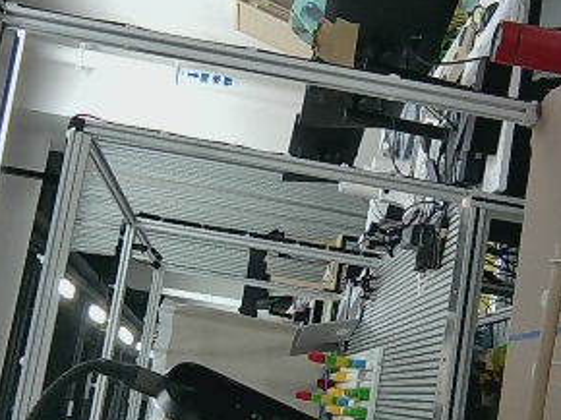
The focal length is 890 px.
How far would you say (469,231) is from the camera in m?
2.067

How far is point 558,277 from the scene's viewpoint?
0.772 meters

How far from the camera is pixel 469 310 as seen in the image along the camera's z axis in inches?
80.70

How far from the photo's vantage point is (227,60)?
1557 millimetres

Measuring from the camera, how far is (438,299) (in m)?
2.180

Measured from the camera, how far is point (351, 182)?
2197mm
